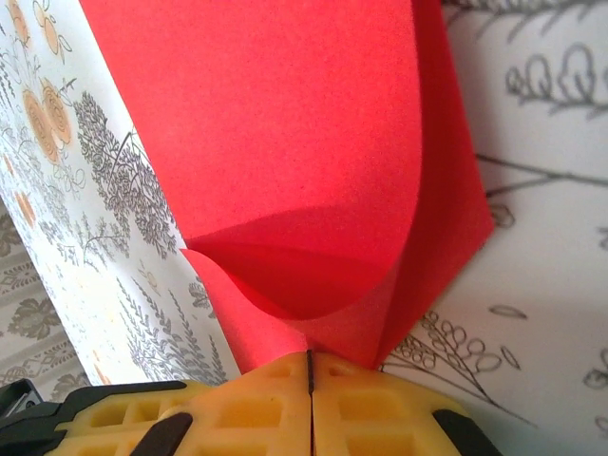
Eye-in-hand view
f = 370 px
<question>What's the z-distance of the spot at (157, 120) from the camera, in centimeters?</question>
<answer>Around 10.3 centimeters.</answer>
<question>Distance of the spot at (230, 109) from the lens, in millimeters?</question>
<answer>About 78 millimeters from the camera.</answer>
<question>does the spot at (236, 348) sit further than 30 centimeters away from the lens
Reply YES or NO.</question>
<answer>NO</answer>
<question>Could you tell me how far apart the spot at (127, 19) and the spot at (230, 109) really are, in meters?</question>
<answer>It comes to 0.044 meters.</answer>
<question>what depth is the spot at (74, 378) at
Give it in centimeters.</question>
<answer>Close to 61.2 centimeters.</answer>
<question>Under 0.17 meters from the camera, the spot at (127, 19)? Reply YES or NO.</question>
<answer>YES</answer>
